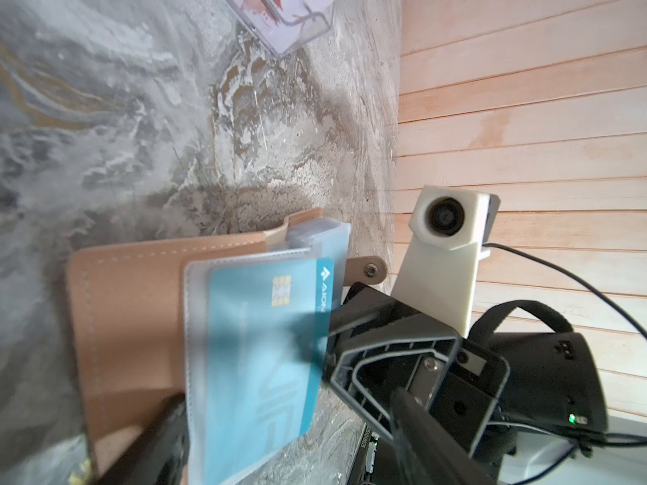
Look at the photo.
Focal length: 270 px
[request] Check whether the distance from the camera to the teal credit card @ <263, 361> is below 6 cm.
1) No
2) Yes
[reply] 1
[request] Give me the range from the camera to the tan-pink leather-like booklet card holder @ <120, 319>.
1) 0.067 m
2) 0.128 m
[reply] 1
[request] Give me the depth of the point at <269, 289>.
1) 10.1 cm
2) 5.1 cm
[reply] 1
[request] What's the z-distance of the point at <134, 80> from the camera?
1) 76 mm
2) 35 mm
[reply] 1
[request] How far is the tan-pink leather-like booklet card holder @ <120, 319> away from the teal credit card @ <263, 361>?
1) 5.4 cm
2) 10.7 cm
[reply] 1
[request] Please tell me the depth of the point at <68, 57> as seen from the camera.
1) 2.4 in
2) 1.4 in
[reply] 1
